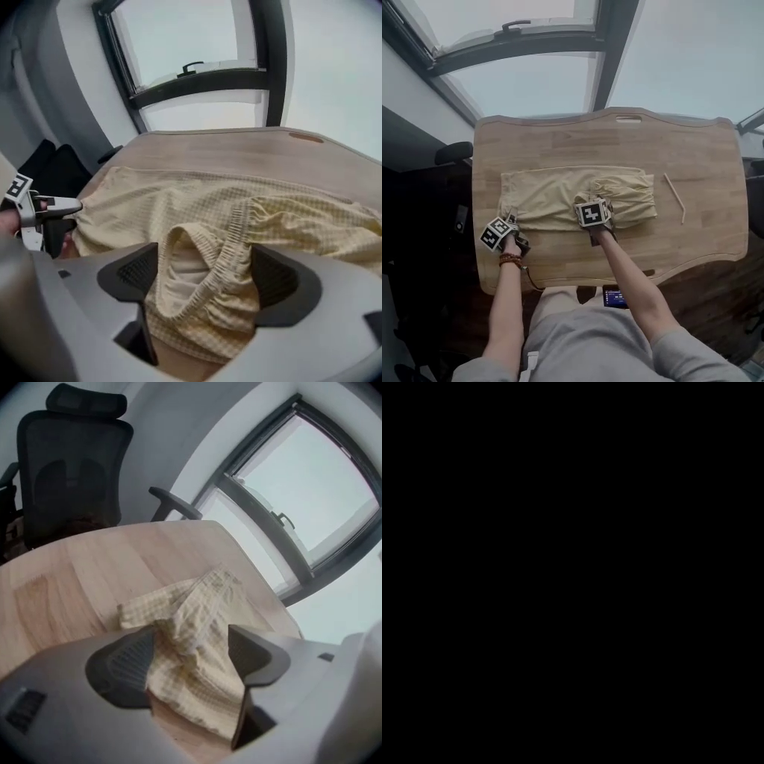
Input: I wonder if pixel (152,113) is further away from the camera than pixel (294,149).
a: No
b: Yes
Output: b
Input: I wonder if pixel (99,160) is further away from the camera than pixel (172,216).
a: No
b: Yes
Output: b
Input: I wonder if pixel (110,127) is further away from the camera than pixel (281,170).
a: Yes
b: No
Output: a
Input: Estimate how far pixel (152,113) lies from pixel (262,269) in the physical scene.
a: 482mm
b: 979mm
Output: b
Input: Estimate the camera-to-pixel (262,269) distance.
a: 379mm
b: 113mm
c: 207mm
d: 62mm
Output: d
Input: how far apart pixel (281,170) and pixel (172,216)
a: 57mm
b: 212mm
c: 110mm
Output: b
